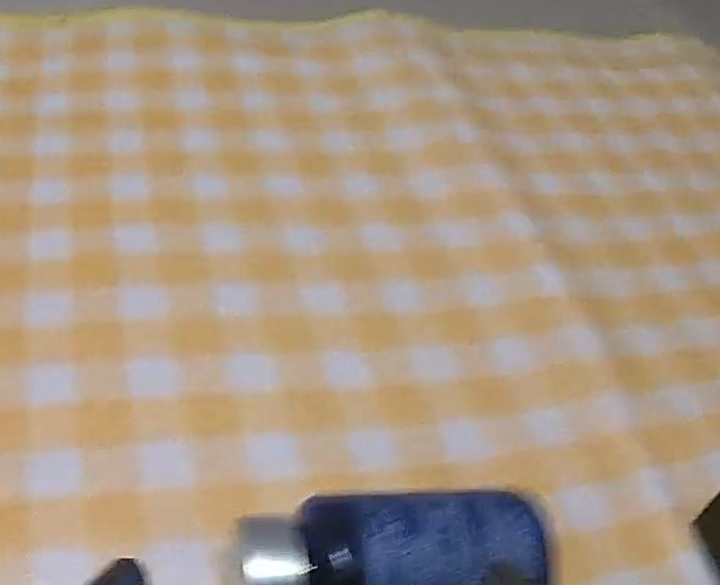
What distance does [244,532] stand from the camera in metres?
0.20

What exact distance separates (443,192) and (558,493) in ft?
0.59

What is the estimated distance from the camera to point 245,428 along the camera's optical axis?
276 millimetres

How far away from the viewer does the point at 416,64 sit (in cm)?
48.5

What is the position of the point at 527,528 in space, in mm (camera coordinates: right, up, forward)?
(50, -68, 216)

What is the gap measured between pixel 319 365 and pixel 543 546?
126 millimetres

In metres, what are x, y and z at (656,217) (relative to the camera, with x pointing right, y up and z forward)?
(0.175, 0.048, 0.432)

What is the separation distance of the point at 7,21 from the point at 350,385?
338mm

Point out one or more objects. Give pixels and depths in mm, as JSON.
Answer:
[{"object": "yellow checked cloth", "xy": [213, 263], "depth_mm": 335}, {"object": "blue bottle", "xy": [399, 562], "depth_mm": 199}]

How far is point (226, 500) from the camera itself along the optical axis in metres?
0.25

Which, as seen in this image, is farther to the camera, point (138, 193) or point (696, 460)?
point (138, 193)

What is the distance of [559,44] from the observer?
563 millimetres

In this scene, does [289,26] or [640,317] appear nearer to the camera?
[640,317]

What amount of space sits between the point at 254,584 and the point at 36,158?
0.846 feet

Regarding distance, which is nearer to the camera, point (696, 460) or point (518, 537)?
point (518, 537)

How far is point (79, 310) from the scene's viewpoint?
29.6cm

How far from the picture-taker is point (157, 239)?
0.34 metres

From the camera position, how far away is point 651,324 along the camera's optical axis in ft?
1.21
